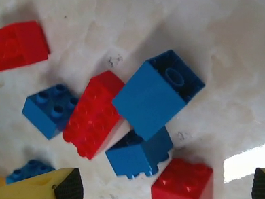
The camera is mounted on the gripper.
Prompt: Quick one: is the long red brick @ (93,113) leftward of the tool tip?
A: No B: Yes
Response: B

Prompt: How far away is the blue block @ (156,92) from the hand's fingertips?
A: 0.03 m B: 0.06 m
Response: B

Prompt: How far must the end effector move forward until its tips are level with the long red brick @ (93,113)?
A: 0.09 m B: 0.15 m
Response: A

